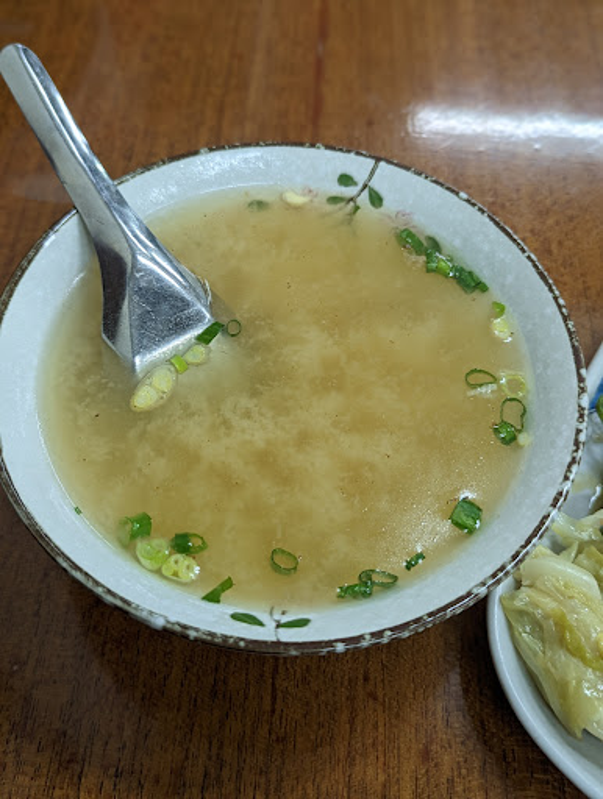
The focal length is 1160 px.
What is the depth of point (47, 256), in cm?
31.9
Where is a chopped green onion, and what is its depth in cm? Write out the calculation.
Position in the image: (153, 387)
Edge pixels: (133, 409), (174, 367)
Apparent span = sqrt((174 - 133)^2 + (409 - 367)^2) = 59 px
True span ≈ 1.6 cm
Distance = focal length * true span / apparent span = 1160 * 1.6 / 59 = 31.5 cm
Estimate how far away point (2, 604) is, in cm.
30.5
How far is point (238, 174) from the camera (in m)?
0.350
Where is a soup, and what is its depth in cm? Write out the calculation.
Position in the image: (294, 406)
Edge pixels: (46, 420), (524, 373)
Apparent span = sqrt((524 - 46)^2 + (420 - 373)^2) = 480 px
True span ≈ 12.9 cm
Distance = focal length * true span / apparent span = 1160 * 12.9 / 480 = 31.2 cm
